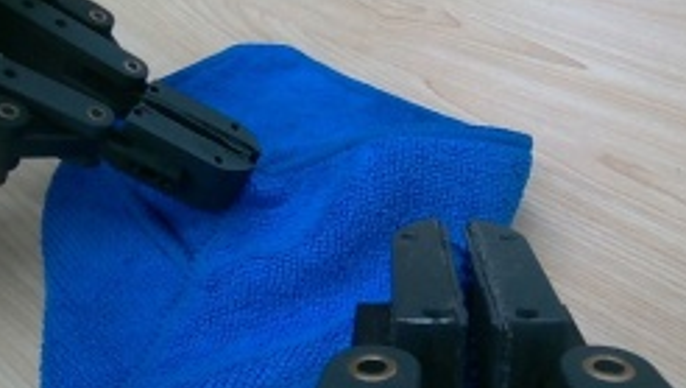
Operator: depth of the cloth near (230, 302)
Not visible? Then just say 'skip'.
Robot: 19.3 centimeters
Operator: Less than 20 centimeters from the camera: is that where the spot at (534, 107) is?
Robot: no
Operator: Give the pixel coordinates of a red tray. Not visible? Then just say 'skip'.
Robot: skip
Operator: Need depth of the spot at (1, 132) from the camera.
Robot: 18.6 centimeters
